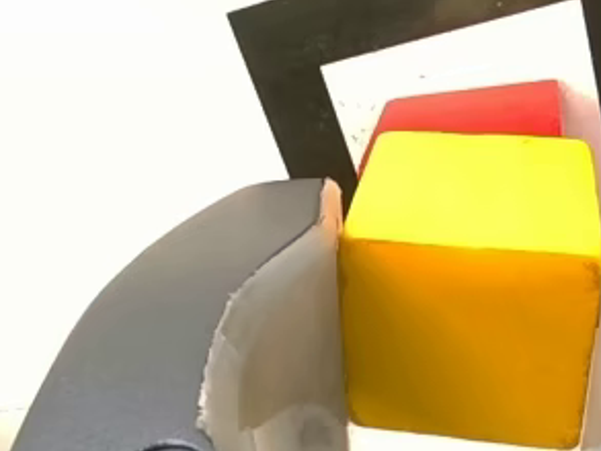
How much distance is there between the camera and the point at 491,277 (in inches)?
4.30

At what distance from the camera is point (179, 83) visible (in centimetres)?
20.8

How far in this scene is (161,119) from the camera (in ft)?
0.703

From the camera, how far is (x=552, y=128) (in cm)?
16.7

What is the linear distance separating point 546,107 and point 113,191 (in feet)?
0.397

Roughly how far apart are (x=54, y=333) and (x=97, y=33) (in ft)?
0.349

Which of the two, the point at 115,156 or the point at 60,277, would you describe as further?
the point at 60,277

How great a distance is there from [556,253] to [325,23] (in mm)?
103

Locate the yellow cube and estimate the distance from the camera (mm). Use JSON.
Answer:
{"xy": [472, 324], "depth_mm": 112}

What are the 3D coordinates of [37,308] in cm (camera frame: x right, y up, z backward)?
(-8.5, -2.7, -26.0)

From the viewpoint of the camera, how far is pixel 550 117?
171mm

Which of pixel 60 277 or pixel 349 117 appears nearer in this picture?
pixel 349 117

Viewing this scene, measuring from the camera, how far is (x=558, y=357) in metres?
0.111

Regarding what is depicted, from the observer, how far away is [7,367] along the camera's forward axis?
0.279 meters

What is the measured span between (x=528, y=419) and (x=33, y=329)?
0.634ft

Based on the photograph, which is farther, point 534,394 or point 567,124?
point 567,124

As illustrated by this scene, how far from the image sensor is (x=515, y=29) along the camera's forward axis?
0.590 ft

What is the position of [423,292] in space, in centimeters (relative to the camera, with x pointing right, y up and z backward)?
(1.7, -0.9, -11.2)
